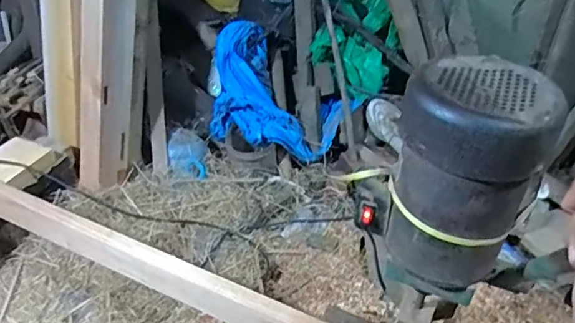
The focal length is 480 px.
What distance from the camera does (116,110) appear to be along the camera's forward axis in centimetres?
129.1

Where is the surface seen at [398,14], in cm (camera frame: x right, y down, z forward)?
(32.7, -43.4, 142.4)

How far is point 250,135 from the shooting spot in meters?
1.37

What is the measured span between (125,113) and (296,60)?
0.52 metres

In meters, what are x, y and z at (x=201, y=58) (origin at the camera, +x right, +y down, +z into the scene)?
(-0.289, -0.345, 1.617)

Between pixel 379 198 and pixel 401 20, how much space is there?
1.04 metres

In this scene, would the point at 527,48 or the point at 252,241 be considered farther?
the point at 527,48

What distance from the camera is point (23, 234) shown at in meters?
1.23

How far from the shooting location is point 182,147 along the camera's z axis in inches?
57.11

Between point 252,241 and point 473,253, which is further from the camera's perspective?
point 252,241

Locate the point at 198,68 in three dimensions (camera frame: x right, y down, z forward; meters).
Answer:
(-0.299, -0.314, 1.631)

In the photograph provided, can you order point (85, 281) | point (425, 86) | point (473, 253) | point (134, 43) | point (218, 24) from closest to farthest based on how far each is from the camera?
point (425, 86), point (473, 253), point (85, 281), point (134, 43), point (218, 24)

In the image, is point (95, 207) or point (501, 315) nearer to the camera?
point (501, 315)

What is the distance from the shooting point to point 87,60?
126.6 centimetres

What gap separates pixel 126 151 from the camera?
1.36 m

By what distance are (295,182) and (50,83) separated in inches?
29.36

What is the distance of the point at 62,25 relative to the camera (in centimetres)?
127.9

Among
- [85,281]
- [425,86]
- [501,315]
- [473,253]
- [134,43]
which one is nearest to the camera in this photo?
[425,86]

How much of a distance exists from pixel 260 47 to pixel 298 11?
6.17 inches

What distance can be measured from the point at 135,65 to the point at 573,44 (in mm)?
1180

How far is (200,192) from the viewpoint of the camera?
1271 millimetres

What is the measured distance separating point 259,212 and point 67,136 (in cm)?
64.6

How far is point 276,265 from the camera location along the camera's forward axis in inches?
44.72
